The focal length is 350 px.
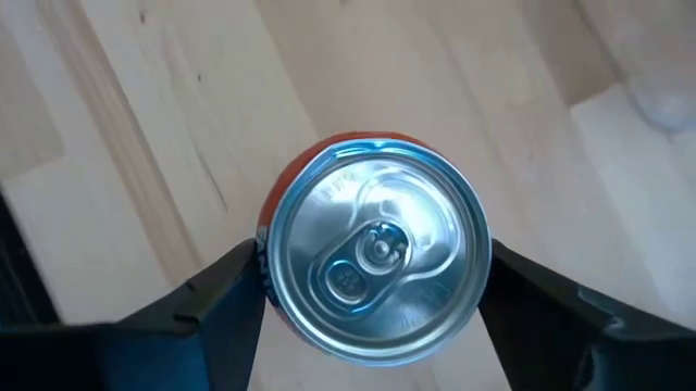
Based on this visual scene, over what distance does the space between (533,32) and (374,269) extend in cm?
20.4

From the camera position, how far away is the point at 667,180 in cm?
21.9

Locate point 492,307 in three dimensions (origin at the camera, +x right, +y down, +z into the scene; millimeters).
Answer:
(38, 30, 95)

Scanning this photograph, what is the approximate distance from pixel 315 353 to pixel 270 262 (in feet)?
0.546

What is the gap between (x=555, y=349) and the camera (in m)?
0.071

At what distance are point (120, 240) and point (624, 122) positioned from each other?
1.083 feet

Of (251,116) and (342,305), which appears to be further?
(251,116)

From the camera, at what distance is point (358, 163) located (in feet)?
0.296

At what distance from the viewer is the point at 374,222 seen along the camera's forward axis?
91 mm

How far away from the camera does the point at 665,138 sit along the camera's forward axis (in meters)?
0.218

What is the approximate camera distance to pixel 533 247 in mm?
223

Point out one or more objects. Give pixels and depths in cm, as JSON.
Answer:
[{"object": "red can", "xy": [374, 255], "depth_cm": 9.2}]

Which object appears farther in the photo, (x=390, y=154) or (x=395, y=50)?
(x=395, y=50)

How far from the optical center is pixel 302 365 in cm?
23.0

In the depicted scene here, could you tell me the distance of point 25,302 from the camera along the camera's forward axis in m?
0.230

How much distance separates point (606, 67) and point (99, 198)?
33.1cm

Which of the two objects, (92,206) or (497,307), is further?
(92,206)

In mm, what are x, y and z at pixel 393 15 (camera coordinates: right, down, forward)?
(27, -113, 218)
